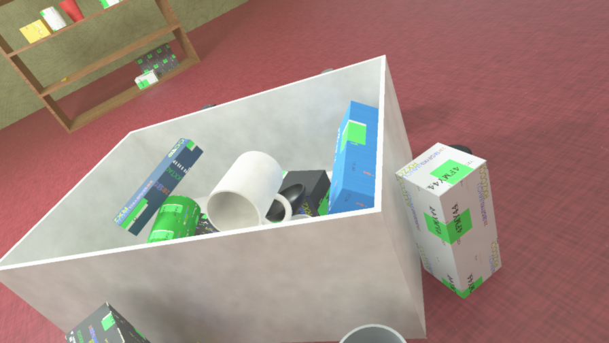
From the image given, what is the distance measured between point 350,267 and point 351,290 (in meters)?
0.040

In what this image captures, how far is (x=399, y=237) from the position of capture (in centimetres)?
42.3

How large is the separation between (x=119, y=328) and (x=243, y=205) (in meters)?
0.234

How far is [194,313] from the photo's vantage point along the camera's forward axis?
1.748 feet

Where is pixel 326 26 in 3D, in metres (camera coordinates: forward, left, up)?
(1.864, -0.109, 0.715)

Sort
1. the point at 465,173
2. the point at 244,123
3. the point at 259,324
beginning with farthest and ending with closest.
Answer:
1. the point at 244,123
2. the point at 259,324
3. the point at 465,173

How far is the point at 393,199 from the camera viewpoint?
0.439m

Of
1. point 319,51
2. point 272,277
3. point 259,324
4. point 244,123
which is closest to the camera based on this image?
point 272,277

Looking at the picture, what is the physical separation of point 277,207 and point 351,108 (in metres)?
0.219

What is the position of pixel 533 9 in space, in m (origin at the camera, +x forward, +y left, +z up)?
(1.121, -0.681, 0.483)

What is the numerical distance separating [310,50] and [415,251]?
129.4 cm

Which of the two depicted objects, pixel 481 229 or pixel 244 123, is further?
pixel 244 123

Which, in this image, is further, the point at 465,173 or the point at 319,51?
the point at 319,51

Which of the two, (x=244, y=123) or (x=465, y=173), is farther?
(x=244, y=123)

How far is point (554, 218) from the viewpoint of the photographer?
0.534 metres

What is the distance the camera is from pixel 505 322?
448mm

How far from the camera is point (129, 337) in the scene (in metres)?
0.474

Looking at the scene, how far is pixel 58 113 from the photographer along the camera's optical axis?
82.67 inches

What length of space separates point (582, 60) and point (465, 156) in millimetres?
614

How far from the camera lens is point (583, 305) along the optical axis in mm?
431

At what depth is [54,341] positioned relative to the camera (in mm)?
729

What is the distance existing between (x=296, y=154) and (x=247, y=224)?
0.293 meters

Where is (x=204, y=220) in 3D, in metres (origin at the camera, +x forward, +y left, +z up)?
(0.826, 0.219, -0.107)
